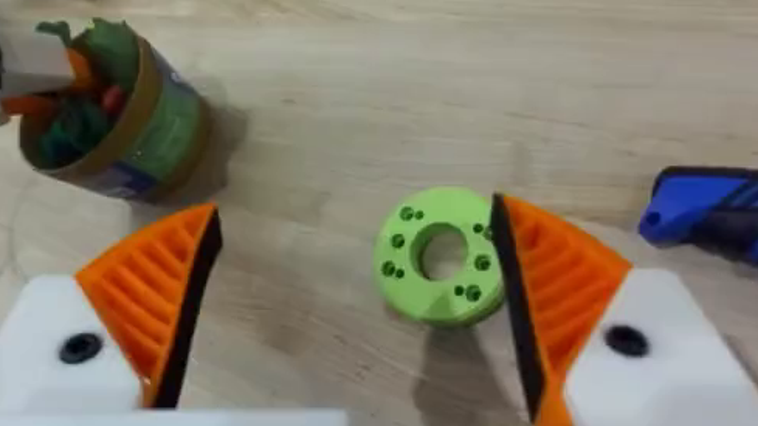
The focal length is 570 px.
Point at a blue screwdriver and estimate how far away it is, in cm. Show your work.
Location: (743, 211)
Endpoints: (731, 260), (744, 169)
Apparent size = √((744 - 731)² + (260 - 169)²) = 92 px
Actual size ≈ 4.5 cm
Distance = focal length × actual size / apparent size = 570 × 4.5 / 92 = 27.9 cm
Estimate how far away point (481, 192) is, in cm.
38.0
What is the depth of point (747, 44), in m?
0.340
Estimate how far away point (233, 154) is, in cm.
49.8
